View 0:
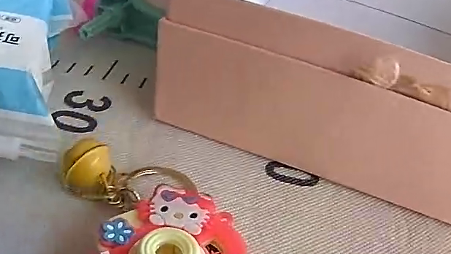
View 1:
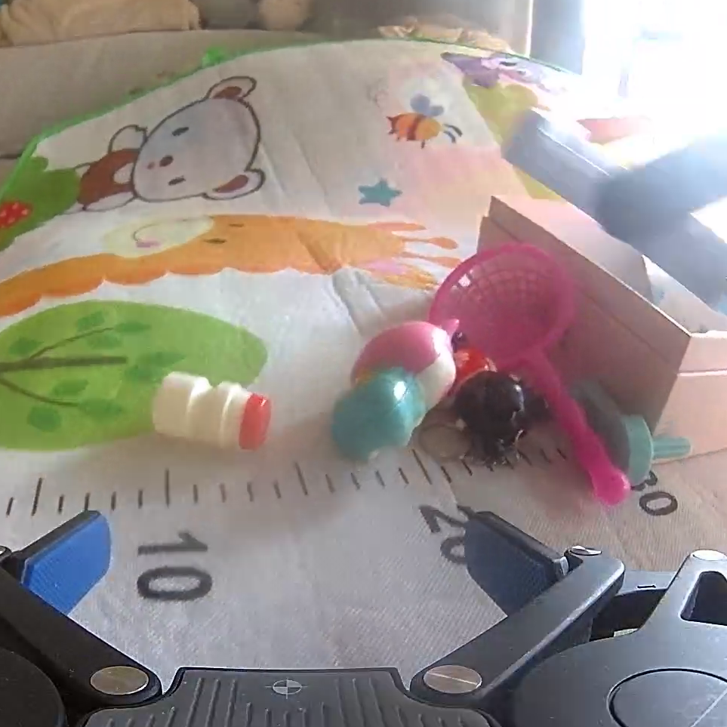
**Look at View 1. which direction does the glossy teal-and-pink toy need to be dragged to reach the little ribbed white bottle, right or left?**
left

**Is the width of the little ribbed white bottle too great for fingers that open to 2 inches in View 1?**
nope

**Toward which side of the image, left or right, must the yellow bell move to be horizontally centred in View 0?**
right

